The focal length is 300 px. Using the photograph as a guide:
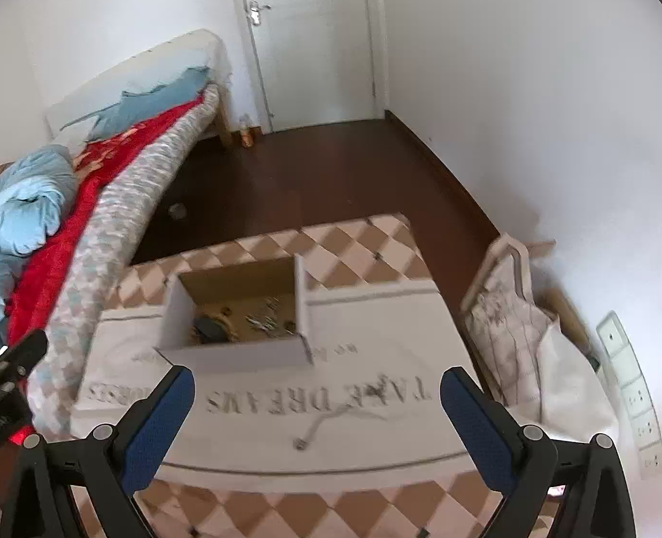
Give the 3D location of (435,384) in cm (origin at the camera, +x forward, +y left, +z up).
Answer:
(31.3, -12.3, -13.3)

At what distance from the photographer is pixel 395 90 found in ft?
5.812

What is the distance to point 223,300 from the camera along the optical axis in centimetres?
41.8

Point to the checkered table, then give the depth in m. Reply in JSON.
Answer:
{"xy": [319, 534], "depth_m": 0.207}

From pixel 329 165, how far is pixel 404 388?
1.486 metres

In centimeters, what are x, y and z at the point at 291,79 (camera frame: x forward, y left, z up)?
(177.6, 26.1, 134.6)

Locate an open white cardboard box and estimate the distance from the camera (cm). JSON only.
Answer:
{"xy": [233, 356], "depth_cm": 31.0}

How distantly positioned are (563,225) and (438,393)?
2.257 feet

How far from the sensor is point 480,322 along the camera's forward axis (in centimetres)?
62.8

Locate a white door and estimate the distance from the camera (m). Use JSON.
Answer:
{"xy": [314, 39], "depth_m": 1.571}

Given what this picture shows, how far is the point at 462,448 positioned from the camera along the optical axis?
256 mm

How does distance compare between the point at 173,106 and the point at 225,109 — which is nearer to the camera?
the point at 173,106

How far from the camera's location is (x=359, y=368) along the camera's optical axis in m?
0.337

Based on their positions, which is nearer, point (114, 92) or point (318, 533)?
point (318, 533)

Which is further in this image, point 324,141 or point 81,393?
point 324,141

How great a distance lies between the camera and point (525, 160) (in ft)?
2.476

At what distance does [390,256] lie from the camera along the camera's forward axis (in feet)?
1.503

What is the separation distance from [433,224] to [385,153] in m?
0.687

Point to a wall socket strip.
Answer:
(631, 390)

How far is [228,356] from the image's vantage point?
30.9cm

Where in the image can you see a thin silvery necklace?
(300,443)

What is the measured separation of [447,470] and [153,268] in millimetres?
560
